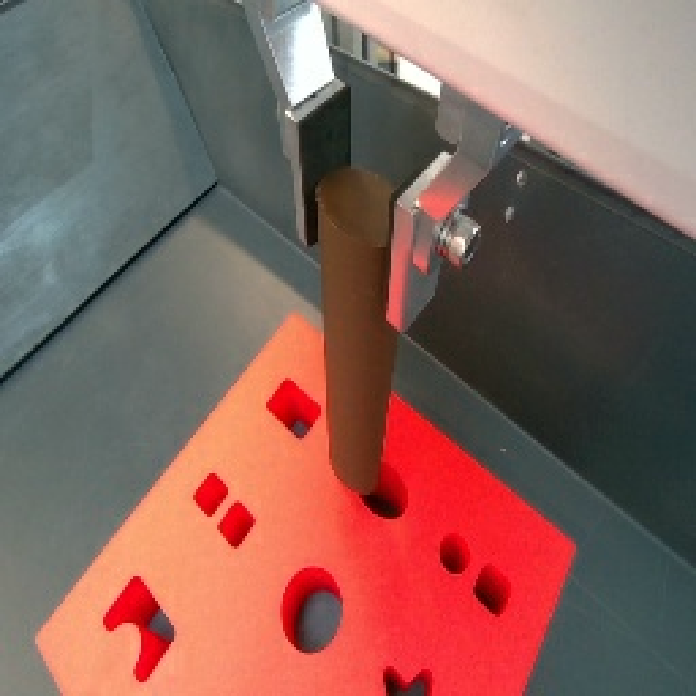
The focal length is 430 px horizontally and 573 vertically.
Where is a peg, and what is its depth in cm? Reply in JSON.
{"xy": [349, 354], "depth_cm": 17.2}
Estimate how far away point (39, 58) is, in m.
0.417
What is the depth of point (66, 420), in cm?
37.0
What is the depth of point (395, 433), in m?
0.287
